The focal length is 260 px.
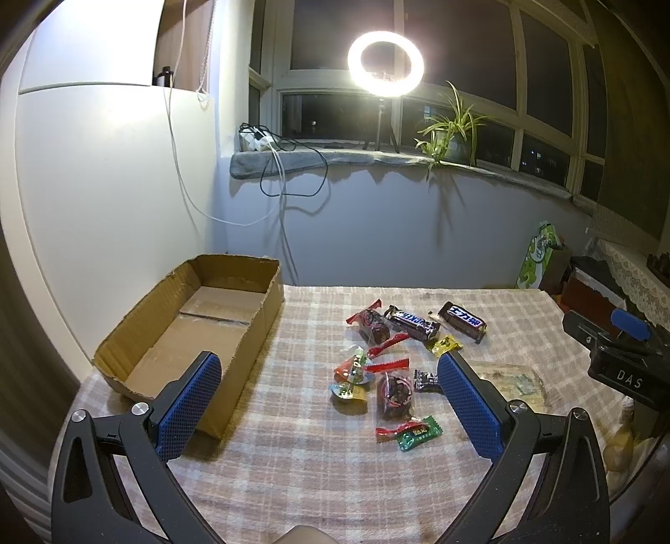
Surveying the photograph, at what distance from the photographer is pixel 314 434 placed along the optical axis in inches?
8.39

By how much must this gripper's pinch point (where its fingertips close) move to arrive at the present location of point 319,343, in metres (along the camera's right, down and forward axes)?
(-0.013, 0.049, 0.194)

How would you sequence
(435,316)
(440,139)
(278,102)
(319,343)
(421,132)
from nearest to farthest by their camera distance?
(319,343) → (435,316) → (440,139) → (421,132) → (278,102)

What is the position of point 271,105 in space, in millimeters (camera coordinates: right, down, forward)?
(-325, -949, 1163)

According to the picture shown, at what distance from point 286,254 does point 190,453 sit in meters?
0.705

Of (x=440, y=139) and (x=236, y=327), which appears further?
(x=440, y=139)

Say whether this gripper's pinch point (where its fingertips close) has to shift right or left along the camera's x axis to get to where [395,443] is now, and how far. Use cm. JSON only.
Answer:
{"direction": "right", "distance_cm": 6.2}

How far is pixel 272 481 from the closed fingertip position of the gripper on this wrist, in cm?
15.4

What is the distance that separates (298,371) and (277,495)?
14.8cm

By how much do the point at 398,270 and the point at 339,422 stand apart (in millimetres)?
692

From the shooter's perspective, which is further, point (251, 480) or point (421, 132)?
point (421, 132)

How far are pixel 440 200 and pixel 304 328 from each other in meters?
0.632

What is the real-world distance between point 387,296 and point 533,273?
766mm

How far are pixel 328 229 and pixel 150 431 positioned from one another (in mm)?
767

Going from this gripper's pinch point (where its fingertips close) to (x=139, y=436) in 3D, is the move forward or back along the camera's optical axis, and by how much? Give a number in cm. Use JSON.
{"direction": "back", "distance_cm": 8.3}

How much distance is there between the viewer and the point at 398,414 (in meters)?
0.228

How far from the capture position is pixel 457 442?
19.6 centimetres

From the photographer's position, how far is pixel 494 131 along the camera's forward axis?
1.223m

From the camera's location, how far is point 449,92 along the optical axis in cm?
111.1

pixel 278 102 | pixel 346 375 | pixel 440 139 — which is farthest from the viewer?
pixel 278 102

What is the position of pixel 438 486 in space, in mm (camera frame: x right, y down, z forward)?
(97, 187, 159)

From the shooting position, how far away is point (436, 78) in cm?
108.5

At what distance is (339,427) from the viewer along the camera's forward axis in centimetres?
22.3

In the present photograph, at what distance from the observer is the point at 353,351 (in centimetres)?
31.1

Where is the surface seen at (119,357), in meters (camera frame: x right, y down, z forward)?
(-0.257, 0.097, 0.225)

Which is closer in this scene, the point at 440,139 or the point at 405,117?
the point at 440,139

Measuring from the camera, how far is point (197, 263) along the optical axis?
393 millimetres
